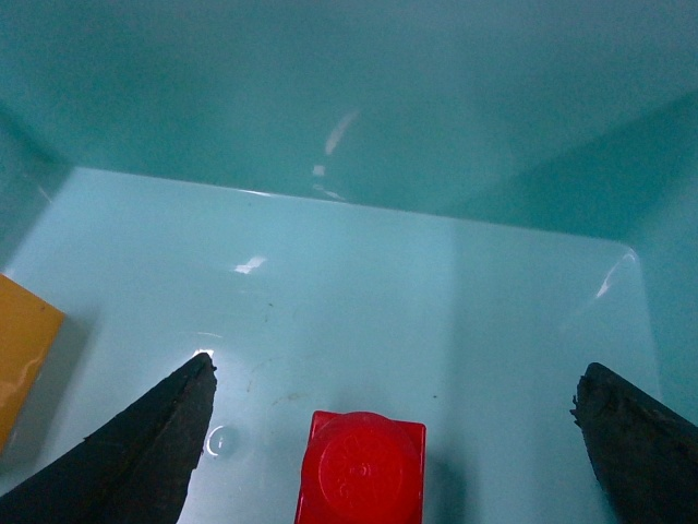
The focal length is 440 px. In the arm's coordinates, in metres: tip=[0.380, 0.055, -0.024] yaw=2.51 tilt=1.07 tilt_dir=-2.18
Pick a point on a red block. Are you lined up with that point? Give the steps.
Red block: at (360, 469)
Where the gripper would land if lowered vertically: (389, 426)
Gap right in the picture ≈ -0.007 m
Gap up in the picture ≈ -0.020 m
Picture right, in the arm's axes = (cos(yaw), sin(yaw)) = (cos(2.51), sin(2.51)) = (-0.807, 0.590)
Picture up, in the arm's axes = (-sin(yaw), cos(yaw)) = (-0.590, -0.807)
Move = gap right × picture right + gap up × picture up = -0.007 × (-0.807, 0.590) + (-0.020) × (-0.590, -0.807) = (0.017, 0.012) m
New position = tip + move = (0.380, 0.055) + (0.017, 0.012) = (0.397, 0.067) m
Length of the move = √(0.017² + 0.012²) = 0.021 m
Lined up (within 0.02 m)? 0.021 ≥ 0.02, so no
